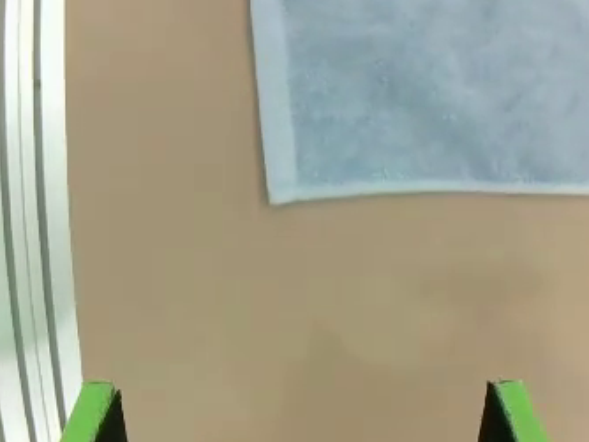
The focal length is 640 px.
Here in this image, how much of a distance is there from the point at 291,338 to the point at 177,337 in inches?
2.68

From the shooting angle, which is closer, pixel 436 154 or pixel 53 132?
pixel 436 154

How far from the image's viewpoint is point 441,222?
0.380 m

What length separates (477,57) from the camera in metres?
0.370

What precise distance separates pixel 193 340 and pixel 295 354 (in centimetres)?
6.2

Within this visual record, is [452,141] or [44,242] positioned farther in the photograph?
[44,242]

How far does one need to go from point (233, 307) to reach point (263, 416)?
0.073 meters

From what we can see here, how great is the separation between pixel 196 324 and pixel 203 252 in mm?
43

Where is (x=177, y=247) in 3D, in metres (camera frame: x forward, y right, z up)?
(0.363, -0.067, -0.015)

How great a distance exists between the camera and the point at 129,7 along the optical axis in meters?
0.343

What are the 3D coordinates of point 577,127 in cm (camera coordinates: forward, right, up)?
(38.3, 18.2, 6.0)

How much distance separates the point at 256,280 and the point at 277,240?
2.7cm

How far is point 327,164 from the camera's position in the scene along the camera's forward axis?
14.44 inches

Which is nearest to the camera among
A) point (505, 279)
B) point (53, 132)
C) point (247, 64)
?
point (247, 64)

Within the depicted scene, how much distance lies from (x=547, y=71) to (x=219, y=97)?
0.204 metres

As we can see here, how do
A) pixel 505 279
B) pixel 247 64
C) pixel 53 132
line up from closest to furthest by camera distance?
pixel 247 64 → pixel 505 279 → pixel 53 132

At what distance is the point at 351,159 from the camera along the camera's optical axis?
1.208 ft

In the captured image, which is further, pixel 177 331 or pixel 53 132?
pixel 53 132

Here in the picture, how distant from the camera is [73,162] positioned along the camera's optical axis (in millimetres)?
349

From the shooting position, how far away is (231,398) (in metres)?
0.378

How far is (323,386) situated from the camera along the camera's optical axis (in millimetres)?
384

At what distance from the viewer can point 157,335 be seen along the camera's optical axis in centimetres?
36.8

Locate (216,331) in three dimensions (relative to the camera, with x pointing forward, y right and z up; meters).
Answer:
(0.372, -0.046, -0.065)
